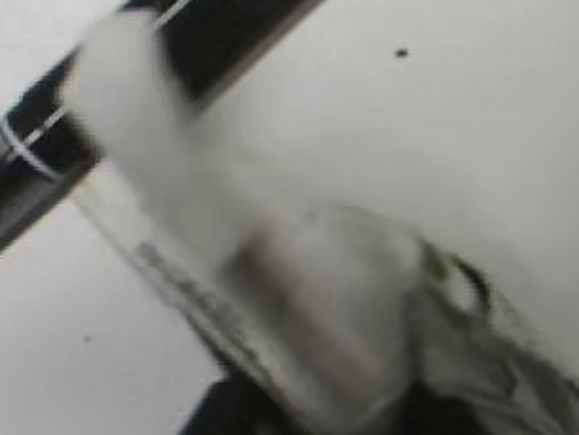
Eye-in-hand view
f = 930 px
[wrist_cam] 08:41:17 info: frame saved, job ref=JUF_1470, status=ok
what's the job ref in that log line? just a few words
it's JUF_1470
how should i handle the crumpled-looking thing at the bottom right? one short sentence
grip it gently, since it looks creased and might fold or shift when squeezed.
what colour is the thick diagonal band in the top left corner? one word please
black
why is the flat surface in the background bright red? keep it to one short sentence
it isn't red, the surface is a pale whitish grey.
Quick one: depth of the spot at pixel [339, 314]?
0.111 m
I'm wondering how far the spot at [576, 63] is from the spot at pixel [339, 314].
0.043 m
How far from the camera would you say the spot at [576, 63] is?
0.115 m
